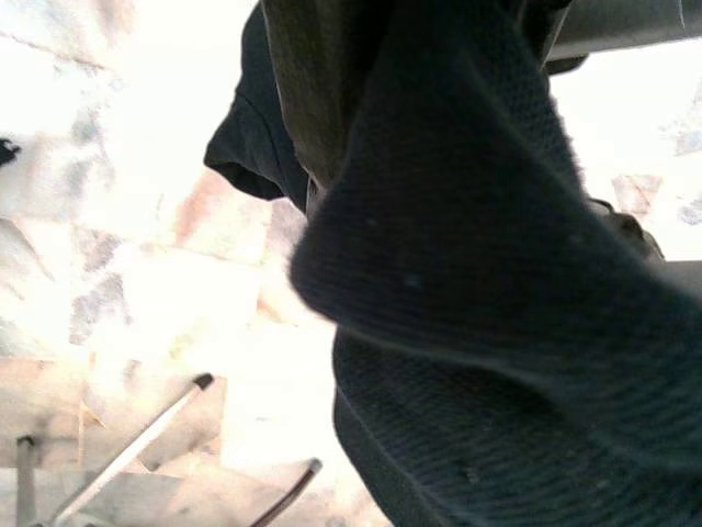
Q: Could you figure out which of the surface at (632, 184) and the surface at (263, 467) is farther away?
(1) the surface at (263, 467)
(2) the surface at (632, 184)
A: (1) the surface at (263, 467)
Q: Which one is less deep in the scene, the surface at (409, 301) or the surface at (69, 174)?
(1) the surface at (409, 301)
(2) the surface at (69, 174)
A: (1) the surface at (409, 301)
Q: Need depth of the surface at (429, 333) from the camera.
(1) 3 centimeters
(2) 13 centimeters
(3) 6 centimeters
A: (3) 6 centimeters
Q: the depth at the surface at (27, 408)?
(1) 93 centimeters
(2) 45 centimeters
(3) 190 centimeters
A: (1) 93 centimeters
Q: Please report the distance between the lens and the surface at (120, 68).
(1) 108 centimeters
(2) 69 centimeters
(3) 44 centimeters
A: (2) 69 centimeters
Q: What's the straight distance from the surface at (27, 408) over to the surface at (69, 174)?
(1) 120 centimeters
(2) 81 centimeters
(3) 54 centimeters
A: (3) 54 centimeters
